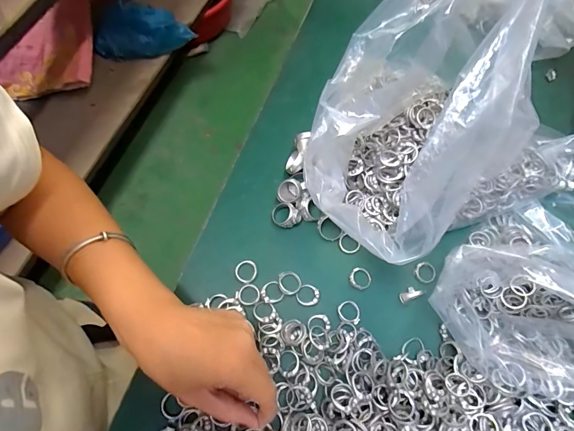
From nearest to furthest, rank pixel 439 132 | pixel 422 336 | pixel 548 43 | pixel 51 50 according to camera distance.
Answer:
pixel 439 132
pixel 422 336
pixel 548 43
pixel 51 50

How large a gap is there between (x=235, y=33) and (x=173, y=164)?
567mm

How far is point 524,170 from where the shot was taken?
373 millimetres

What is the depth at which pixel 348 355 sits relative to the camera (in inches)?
12.42

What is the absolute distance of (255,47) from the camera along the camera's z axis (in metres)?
1.359

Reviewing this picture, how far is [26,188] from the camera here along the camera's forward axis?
9.98 inches

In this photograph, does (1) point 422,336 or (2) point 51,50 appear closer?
(1) point 422,336

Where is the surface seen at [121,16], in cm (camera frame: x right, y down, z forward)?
(-44.8, -53.7, 96.3)

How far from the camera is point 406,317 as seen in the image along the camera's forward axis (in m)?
0.345

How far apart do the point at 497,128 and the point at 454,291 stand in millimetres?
167

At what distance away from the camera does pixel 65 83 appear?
995mm

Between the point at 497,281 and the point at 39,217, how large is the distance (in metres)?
0.400

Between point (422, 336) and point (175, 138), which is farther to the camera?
point (175, 138)

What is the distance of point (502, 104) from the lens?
8.53 inches

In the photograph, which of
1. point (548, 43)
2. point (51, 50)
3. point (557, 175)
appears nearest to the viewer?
point (557, 175)

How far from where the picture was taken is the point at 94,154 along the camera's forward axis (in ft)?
3.331

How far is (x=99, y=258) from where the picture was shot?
11.10 inches

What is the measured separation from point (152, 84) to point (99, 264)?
0.928 meters

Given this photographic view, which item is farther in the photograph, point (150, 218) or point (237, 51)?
point (237, 51)

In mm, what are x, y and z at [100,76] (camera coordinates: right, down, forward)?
(-544, -404, 1040)

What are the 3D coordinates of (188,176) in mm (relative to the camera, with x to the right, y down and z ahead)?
(-336, -133, 1216)

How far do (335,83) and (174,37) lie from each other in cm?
94.6

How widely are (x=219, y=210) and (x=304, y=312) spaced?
139mm
